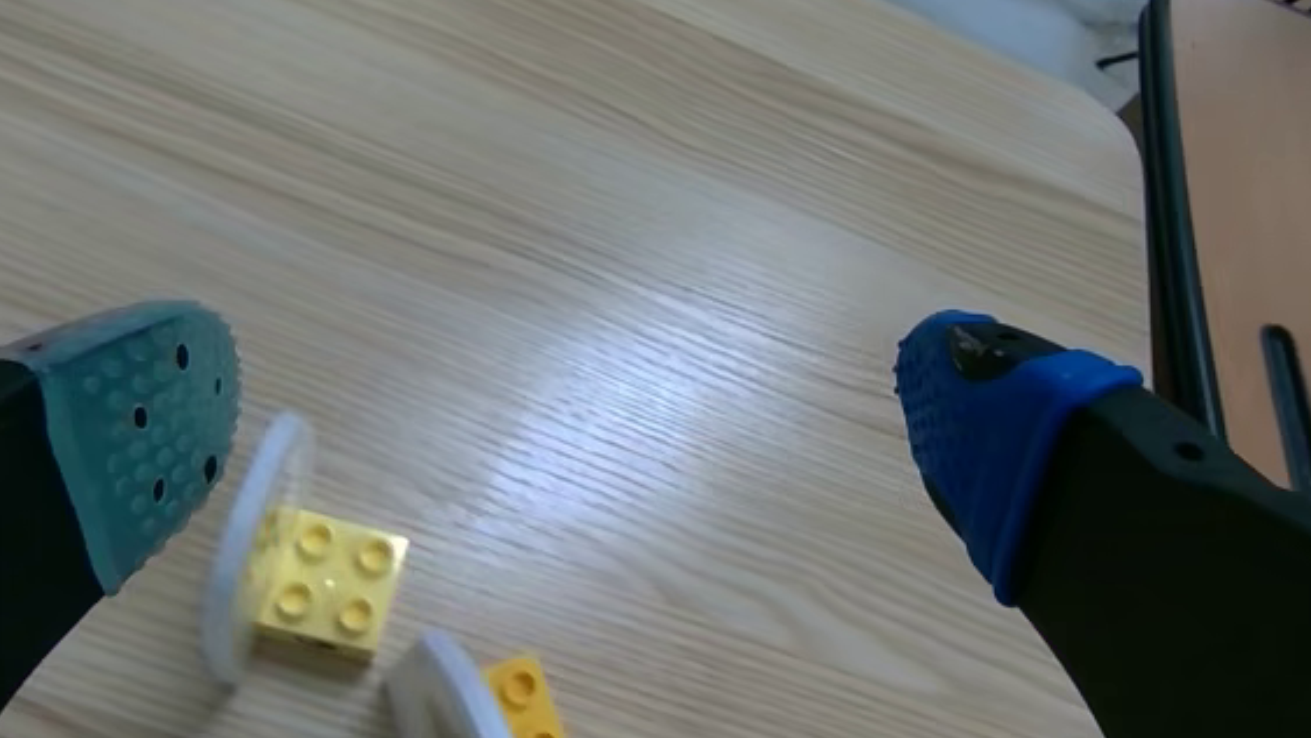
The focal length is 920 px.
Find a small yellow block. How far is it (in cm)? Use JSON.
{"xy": [336, 573], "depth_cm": 24.5}
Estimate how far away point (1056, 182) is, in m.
0.436
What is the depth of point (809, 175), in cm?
39.2
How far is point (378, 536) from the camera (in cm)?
25.1
